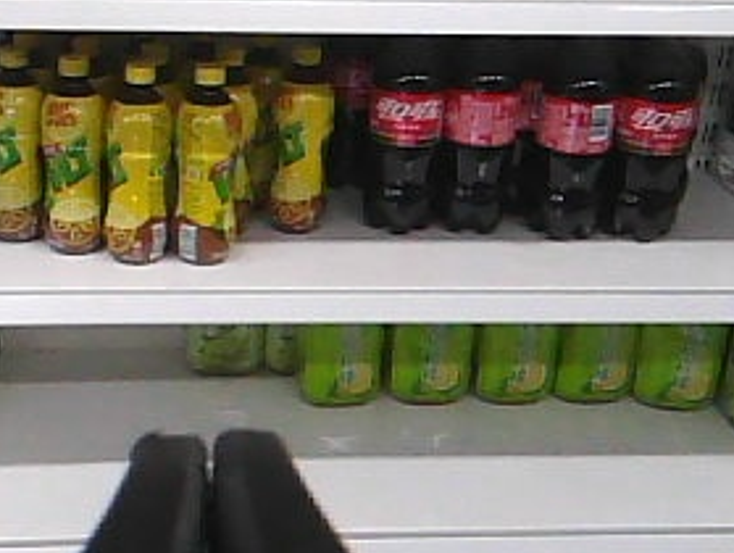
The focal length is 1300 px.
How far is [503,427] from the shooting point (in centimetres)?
142.4

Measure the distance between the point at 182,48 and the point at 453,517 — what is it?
1.720 feet

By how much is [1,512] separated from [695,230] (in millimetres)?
739

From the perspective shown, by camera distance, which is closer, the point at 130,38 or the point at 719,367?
the point at 130,38

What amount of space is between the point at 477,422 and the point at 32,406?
47.5 centimetres

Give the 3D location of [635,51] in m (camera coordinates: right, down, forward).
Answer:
(0.254, -0.216, 1.280)

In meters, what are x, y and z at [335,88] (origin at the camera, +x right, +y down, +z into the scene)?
(-0.030, -0.181, 1.252)

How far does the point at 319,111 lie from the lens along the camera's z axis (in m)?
1.206

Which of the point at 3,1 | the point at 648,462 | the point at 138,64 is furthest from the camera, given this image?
the point at 648,462

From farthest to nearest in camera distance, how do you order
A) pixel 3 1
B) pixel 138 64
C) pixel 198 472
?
pixel 138 64 → pixel 3 1 → pixel 198 472

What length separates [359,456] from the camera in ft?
4.446

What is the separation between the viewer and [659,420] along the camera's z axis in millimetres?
1471

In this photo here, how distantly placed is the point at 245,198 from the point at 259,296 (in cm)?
10.8

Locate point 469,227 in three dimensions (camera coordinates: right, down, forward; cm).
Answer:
(9.9, -4.8, 129.7)

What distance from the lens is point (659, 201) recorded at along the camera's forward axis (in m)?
1.301

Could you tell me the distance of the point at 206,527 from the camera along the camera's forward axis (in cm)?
7.9

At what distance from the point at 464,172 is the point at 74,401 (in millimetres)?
487

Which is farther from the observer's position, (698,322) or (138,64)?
(698,322)

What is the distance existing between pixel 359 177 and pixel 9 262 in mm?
362

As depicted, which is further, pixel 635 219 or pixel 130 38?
pixel 635 219

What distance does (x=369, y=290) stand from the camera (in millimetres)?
1177

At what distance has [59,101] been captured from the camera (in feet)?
3.696

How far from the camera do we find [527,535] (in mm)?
1309
